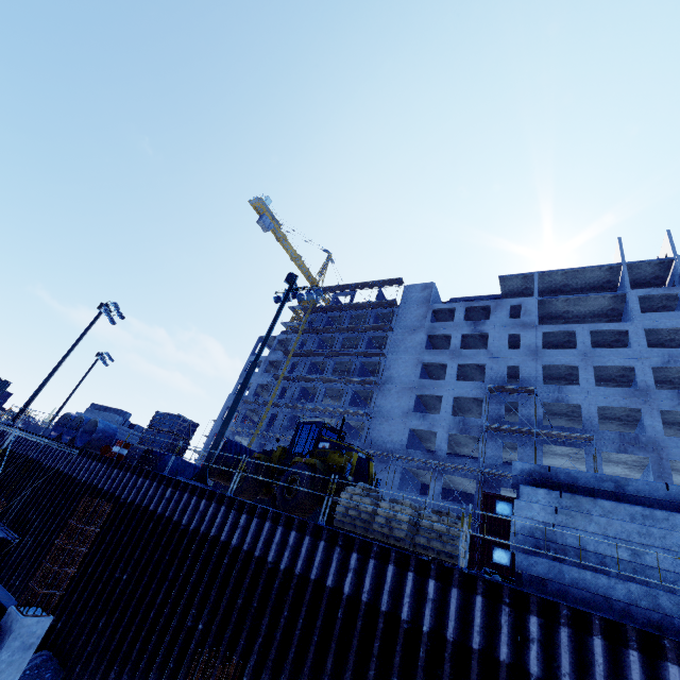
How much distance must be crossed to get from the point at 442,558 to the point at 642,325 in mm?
34430

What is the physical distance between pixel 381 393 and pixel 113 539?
29.9 m

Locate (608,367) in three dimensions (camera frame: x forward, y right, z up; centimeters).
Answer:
(3077, 2428, -245)

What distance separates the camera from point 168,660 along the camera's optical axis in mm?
9422

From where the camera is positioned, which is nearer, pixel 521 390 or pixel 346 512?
pixel 346 512

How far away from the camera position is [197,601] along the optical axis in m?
9.88

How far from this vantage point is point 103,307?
28.9 m

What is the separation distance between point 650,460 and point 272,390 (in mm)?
39753

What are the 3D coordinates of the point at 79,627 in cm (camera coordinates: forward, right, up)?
(1116, -856, -944)

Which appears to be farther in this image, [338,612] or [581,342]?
[581,342]

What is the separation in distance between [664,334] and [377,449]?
1146 inches

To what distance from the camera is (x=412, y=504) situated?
9953 millimetres

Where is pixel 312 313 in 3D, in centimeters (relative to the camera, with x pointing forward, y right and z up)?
(5369, -428, 411)

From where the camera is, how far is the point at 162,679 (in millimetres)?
9211

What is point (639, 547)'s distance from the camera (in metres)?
7.05

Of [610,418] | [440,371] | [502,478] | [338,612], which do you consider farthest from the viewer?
[440,371]

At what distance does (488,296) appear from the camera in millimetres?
50500

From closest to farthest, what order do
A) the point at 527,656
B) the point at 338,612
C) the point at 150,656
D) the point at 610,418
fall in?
the point at 527,656 < the point at 338,612 < the point at 150,656 < the point at 610,418

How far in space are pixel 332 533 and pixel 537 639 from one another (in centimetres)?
494

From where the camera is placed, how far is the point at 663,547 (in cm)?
689

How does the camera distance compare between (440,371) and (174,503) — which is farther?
(440,371)

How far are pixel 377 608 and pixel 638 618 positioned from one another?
202 inches

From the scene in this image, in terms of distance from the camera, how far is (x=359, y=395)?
44.0 metres
